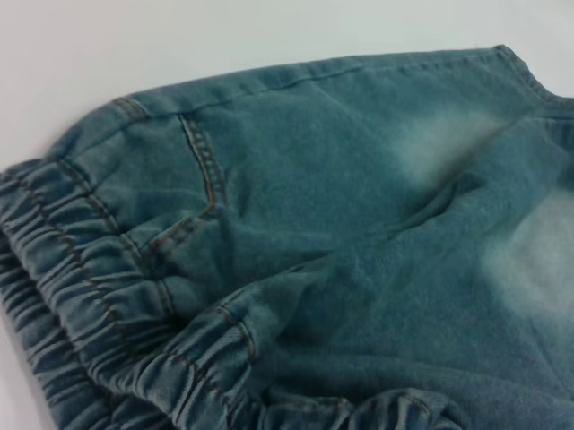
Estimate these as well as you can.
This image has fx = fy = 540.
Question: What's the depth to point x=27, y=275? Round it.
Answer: 21cm

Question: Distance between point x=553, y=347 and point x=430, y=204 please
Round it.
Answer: 11cm

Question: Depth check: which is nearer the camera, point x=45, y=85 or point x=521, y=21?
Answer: point x=45, y=85

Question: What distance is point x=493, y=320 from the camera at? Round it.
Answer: 30cm

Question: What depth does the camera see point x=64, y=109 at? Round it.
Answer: 28cm

